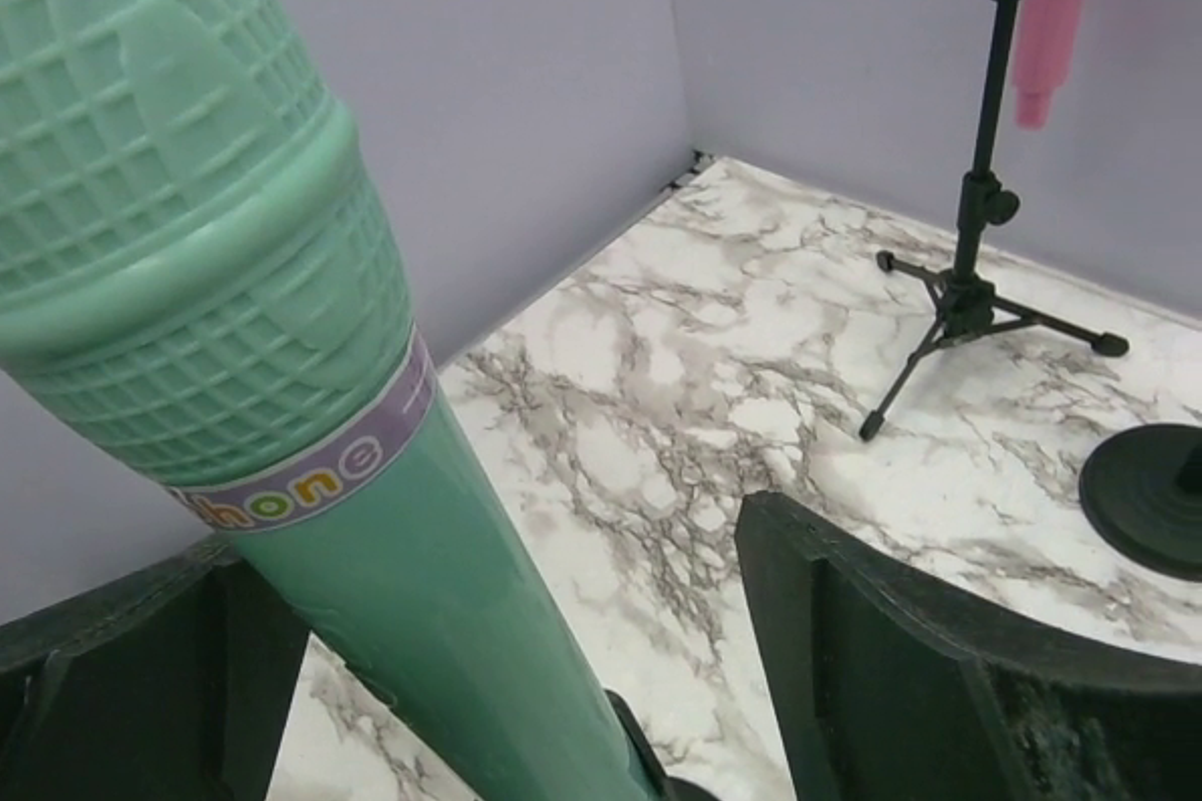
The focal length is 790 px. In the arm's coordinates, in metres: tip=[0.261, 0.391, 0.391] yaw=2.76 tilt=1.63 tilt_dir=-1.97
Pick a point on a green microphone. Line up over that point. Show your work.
Green microphone: pixel (150, 233)
Going straight down, the gripper lands: below the image
Gap right in the image ≈ -0.012 m
Gap up in the image ≈ -0.026 m (as if seen from straight overhead; perspective puts the point's pixel above the landing spot)
Image right, in the arm's axes = (cos(yaw), sin(yaw)) = (cos(2.76), sin(2.76)) = (-0.928, 0.372)
Image up, in the arm's axes = (-sin(yaw), cos(yaw)) = (-0.372, -0.928)
Move = gap right × image right + gap up × image up = -0.012 × (-0.928, 0.372) + (-0.026) × (-0.372, -0.928) = (0.021, 0.020) m
Goal = tip + move = (0.261, 0.391) + (0.021, 0.020) = (0.282, 0.411) m
Length of the move = √(0.021² + 0.020²) = 0.029 m
Lined up before moving (within 0.02 m)? 0.029 ≥ 0.02, so no
